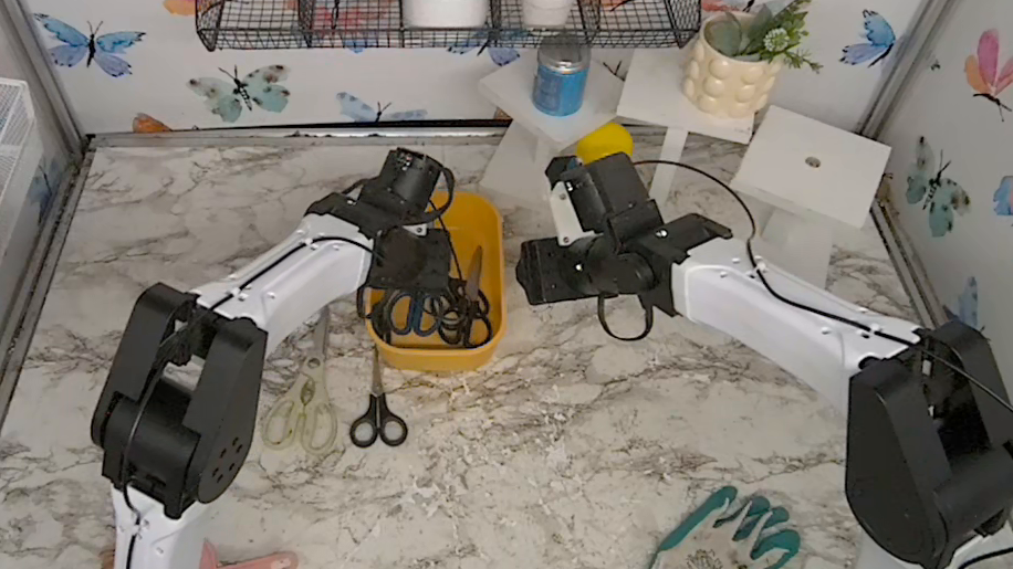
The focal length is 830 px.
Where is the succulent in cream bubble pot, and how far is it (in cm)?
(735, 60), 87.9 cm
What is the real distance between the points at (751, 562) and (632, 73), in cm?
54.5
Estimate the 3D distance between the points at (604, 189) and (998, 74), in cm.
60.4
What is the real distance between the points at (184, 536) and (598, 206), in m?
0.433
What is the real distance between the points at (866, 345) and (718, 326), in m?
0.128
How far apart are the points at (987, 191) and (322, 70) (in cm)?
87.0
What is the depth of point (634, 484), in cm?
90.7
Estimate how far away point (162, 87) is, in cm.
121.9
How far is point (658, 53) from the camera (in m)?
0.972
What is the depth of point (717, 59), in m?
0.887
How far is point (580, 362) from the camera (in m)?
1.007
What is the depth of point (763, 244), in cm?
109.2
